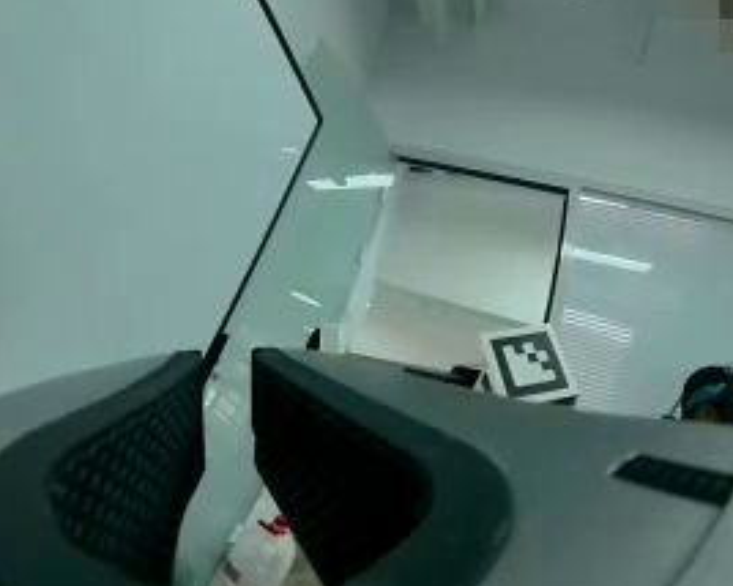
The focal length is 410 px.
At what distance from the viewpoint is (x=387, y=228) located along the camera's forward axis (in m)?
2.29

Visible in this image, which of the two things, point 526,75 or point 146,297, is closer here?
point 146,297

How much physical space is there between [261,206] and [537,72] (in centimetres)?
218.2

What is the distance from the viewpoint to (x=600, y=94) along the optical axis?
221.1 centimetres

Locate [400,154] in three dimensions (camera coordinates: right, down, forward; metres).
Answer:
(0.207, -0.721, 2.200)

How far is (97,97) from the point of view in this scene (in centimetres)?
39.3

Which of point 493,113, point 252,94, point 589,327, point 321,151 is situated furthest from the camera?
point 493,113

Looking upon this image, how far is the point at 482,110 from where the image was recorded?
7.440 ft

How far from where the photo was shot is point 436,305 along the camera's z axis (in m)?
2.44

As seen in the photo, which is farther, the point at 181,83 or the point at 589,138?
the point at 589,138

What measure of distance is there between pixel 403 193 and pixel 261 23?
1.71m

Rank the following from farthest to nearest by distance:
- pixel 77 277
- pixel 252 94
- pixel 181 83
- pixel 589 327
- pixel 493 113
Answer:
pixel 493 113
pixel 589 327
pixel 252 94
pixel 181 83
pixel 77 277

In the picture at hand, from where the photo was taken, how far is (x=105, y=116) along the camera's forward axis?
41.7 centimetres

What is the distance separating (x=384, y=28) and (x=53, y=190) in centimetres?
261.0

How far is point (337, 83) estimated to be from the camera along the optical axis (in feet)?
5.20

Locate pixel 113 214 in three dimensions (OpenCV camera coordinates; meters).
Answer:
(-0.341, -0.093, 0.489)

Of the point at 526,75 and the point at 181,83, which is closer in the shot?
the point at 181,83

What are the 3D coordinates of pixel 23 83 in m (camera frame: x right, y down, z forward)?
(-0.359, -0.208, 0.296)

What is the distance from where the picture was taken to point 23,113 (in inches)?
12.26

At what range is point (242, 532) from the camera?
1.94 m

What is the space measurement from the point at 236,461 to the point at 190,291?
3.736ft

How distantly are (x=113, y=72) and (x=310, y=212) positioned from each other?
1105 millimetres

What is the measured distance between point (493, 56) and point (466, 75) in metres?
0.23
